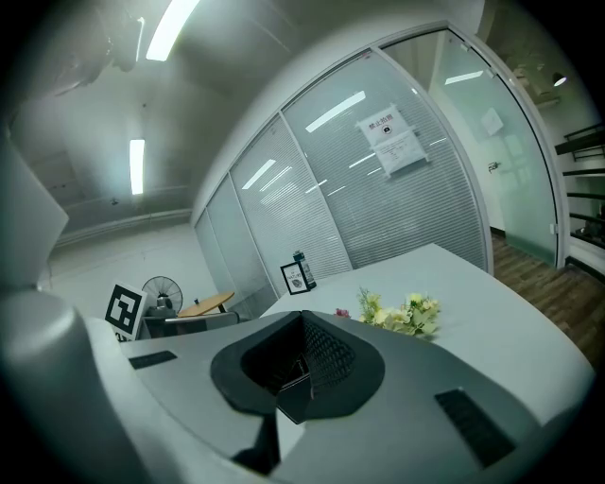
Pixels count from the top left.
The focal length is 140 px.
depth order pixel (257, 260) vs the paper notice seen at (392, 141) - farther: pixel (257, 260)
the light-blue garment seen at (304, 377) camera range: light-blue garment not visible
